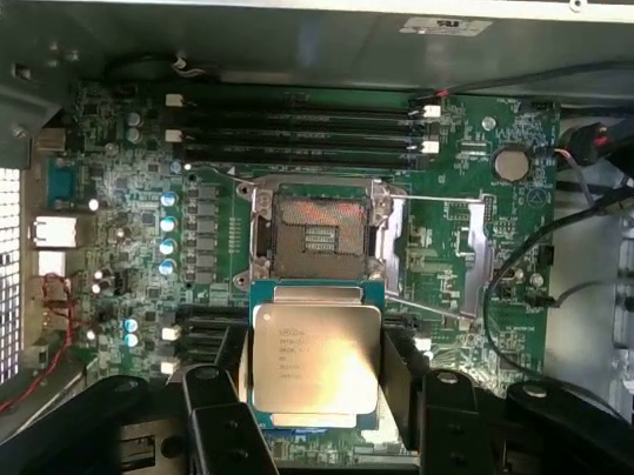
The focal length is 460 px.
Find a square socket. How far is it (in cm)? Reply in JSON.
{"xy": [319, 232], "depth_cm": 27.9}
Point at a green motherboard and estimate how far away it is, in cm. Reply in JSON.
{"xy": [129, 227], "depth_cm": 28.6}
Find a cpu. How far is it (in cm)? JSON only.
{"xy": [313, 362], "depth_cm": 13.9}
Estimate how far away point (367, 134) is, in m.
0.281
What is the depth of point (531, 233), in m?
0.285
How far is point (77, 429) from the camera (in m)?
0.084
